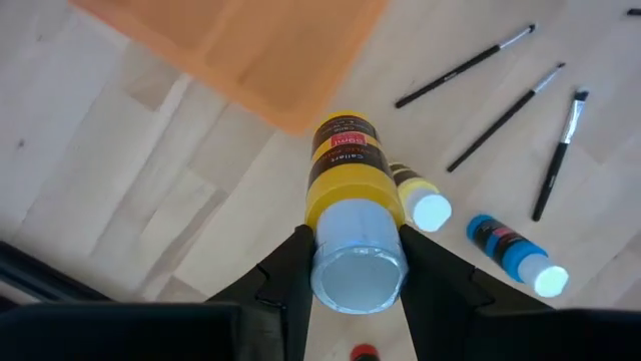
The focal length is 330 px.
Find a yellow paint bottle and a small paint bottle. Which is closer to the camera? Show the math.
Yellow paint bottle: pixel (355, 216), depth ≈ 9.4 cm
Small paint bottle: pixel (519, 256), depth ≈ 26.2 cm
Compare the depths: 9.4 < 26.2
Answer: yellow paint bottle
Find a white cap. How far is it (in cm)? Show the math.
Position in the image: (544, 276)
Opposite edges: (533, 288), (551, 262)
Span in the image = √((551 − 533)² + (288 − 262)²) = 32 px
Real span ≈ 2.3 cm
Distance from the camera = focal length × real span / span in the image = 330 × 2.3 / 32 = 23.7 cm
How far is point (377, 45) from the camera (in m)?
0.283
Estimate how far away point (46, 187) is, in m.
0.296
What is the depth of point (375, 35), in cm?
28.1
